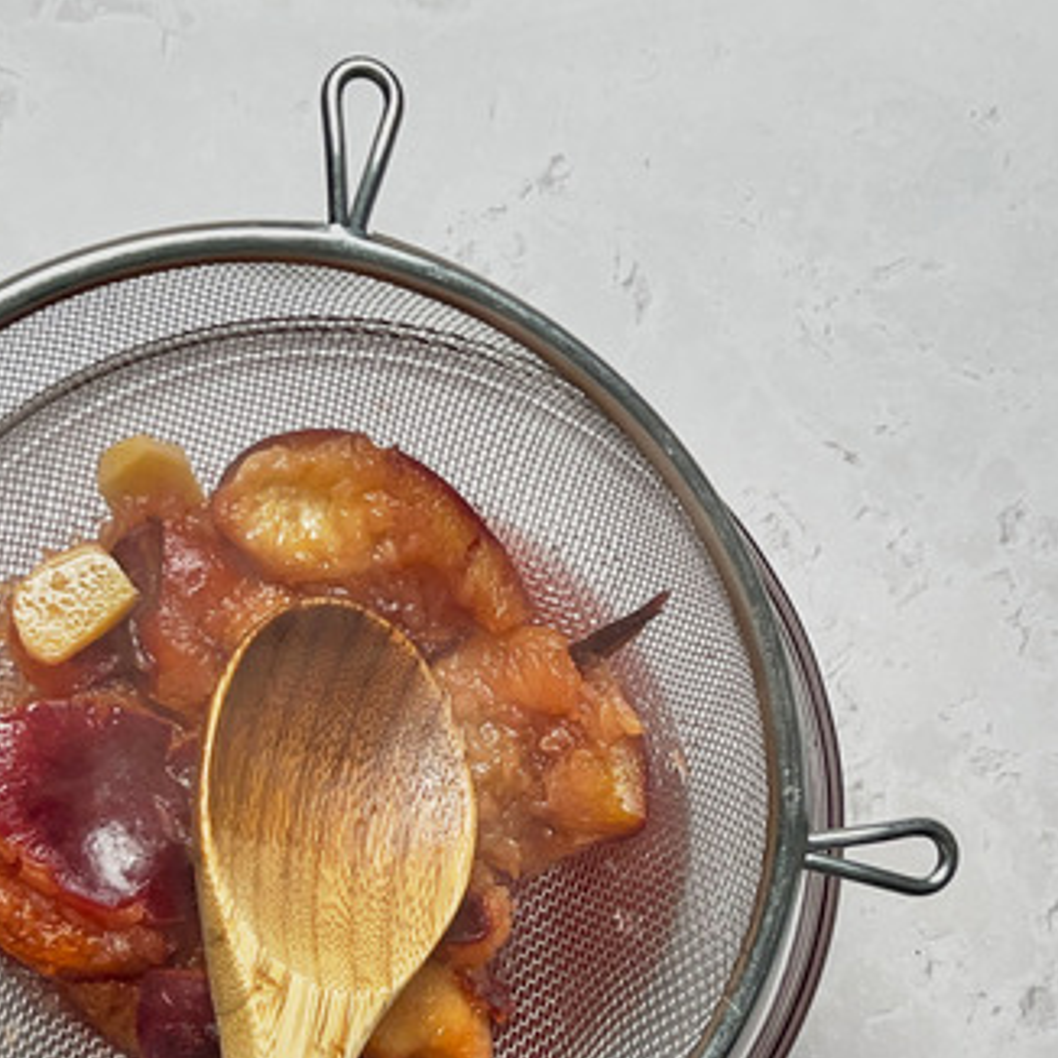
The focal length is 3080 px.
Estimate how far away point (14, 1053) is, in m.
0.595
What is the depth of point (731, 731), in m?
0.577
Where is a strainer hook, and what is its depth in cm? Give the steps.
Position in the image: (339, 141)
Edge pixels: (348, 228), (368, 56)
Apparent span = √((368 − 348)² + (228 − 56)²) = 173 px
Real span ≈ 3.1 cm
Distance from the camera = focal length × real span ÷ apparent span = 3080 × 3.1 ÷ 173 = 55.2 cm
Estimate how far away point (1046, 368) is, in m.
0.616
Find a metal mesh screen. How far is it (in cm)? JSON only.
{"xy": [21, 504], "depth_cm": 60.6}
